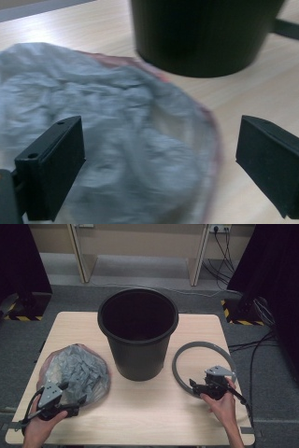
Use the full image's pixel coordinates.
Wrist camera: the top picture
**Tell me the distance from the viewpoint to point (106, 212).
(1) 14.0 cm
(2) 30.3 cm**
(1)

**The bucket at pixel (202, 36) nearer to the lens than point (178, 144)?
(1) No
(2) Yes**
(1)

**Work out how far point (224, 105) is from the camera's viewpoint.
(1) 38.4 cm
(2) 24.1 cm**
(2)

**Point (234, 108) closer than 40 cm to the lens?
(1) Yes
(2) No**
(1)

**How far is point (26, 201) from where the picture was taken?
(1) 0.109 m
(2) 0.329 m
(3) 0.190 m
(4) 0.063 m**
(4)

